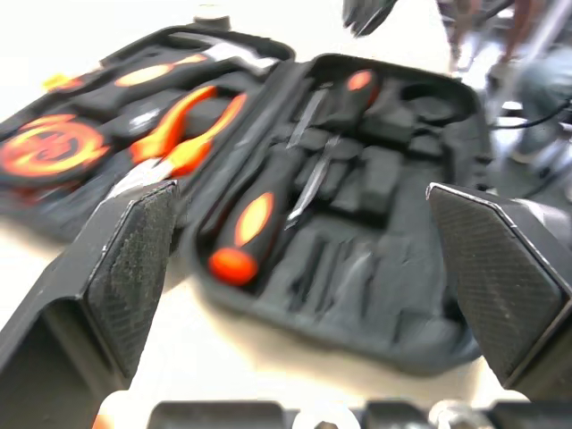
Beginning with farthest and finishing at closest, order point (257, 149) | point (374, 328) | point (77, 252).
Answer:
point (257, 149)
point (374, 328)
point (77, 252)

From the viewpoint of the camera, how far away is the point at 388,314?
158 millimetres

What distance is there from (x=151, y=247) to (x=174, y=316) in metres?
0.10

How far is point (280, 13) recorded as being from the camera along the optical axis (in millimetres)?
459

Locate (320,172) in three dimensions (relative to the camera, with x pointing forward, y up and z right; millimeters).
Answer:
(218, 26, 22)

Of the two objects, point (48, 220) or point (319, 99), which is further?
point (319, 99)

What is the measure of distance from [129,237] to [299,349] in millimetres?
111

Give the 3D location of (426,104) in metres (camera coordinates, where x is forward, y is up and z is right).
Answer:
(0.278, 0.088, 0.113)

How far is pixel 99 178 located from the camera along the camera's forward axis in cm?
20.7

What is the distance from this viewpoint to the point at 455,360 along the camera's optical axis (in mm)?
139

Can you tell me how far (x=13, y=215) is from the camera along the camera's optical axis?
18.0cm

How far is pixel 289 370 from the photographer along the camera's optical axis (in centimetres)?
14.9

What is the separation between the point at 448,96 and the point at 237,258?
0.23 metres

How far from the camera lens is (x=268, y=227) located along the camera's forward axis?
7.06 inches

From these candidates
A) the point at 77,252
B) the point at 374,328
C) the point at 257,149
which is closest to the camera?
the point at 77,252

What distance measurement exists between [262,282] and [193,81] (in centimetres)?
18.2

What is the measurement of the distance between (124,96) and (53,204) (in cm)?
9.9

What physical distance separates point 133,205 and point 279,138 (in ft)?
0.55

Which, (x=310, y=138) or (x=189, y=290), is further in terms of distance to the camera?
(x=310, y=138)

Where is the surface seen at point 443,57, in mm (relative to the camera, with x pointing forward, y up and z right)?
(387, 174, 177)

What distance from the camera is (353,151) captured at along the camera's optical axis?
0.23m

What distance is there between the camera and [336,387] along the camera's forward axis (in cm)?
14.5
